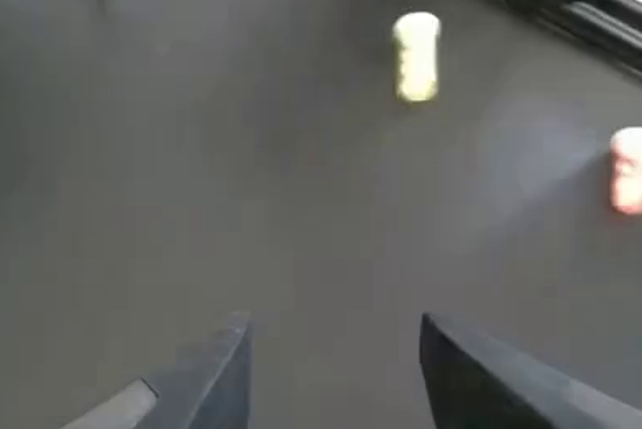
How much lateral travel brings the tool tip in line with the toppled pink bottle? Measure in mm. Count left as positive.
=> -247
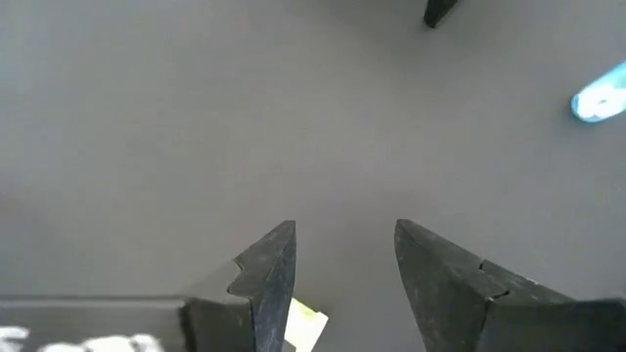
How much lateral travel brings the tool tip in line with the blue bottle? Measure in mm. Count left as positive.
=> -153
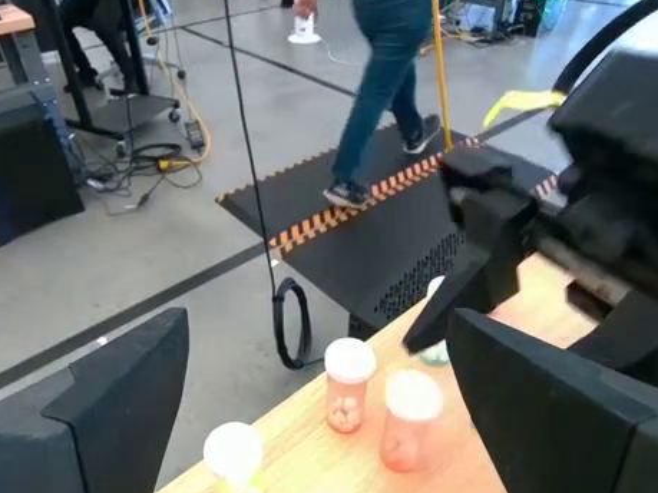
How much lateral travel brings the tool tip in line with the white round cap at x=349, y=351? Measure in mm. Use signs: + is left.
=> -30
